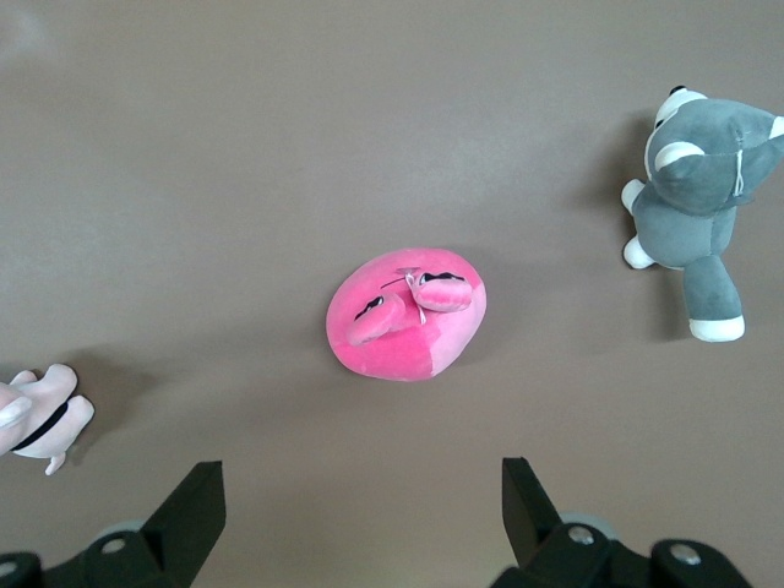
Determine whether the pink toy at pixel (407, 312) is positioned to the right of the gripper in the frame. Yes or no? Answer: yes
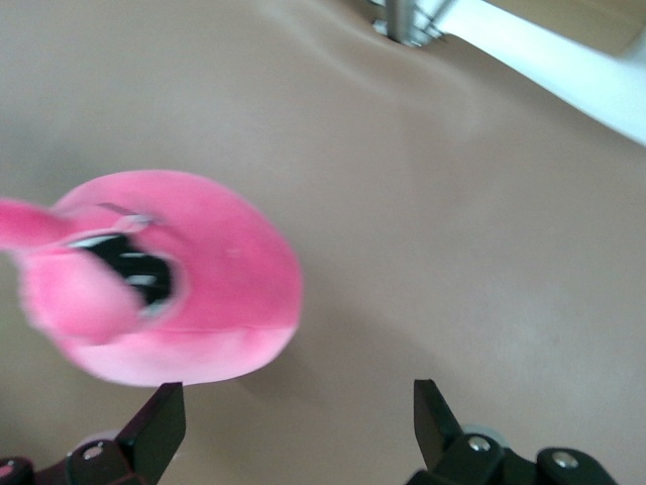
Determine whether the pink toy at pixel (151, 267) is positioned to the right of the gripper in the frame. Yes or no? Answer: no
